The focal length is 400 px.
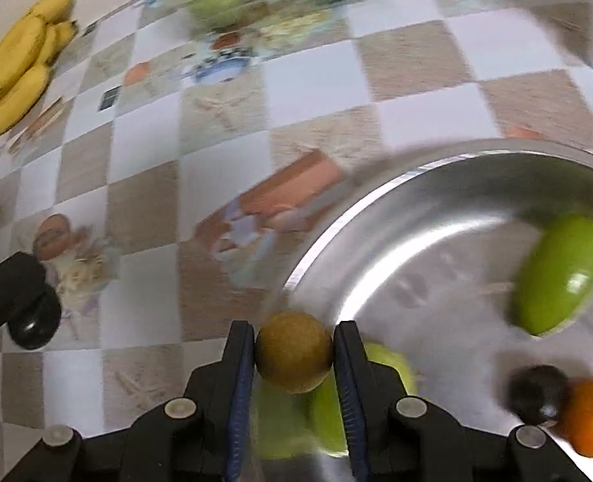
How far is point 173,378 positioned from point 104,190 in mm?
153

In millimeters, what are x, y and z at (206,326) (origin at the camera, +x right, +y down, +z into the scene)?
(-50, 48, 215)

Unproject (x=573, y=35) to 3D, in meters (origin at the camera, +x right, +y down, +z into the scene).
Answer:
(0.189, -0.138, 0.197)

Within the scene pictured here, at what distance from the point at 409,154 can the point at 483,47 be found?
0.318ft

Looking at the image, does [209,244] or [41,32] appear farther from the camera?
[41,32]

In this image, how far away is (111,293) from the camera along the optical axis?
9.58 inches

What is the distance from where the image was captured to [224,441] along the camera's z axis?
72 mm

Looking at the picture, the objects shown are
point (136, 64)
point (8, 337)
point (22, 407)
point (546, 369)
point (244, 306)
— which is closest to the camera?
point (546, 369)

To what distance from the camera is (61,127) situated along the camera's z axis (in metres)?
0.33

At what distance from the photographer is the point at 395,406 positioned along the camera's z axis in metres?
0.08

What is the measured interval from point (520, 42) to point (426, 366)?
0.21 metres

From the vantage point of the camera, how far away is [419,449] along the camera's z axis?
0.07 meters

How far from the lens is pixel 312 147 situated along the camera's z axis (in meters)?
0.23

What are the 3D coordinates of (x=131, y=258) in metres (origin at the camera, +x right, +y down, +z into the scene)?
(-0.108, 0.012, 0.246)

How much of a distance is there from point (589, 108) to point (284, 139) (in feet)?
0.62

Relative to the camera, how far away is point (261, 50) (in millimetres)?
269

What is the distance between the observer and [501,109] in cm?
20.0

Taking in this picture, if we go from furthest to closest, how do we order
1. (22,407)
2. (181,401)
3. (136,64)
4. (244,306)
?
(136,64)
(22,407)
(244,306)
(181,401)

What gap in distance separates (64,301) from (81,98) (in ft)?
0.66

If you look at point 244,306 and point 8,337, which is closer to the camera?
point 244,306

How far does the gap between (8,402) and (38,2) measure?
0.42 meters

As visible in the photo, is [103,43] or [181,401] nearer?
[181,401]

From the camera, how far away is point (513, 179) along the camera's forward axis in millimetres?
167
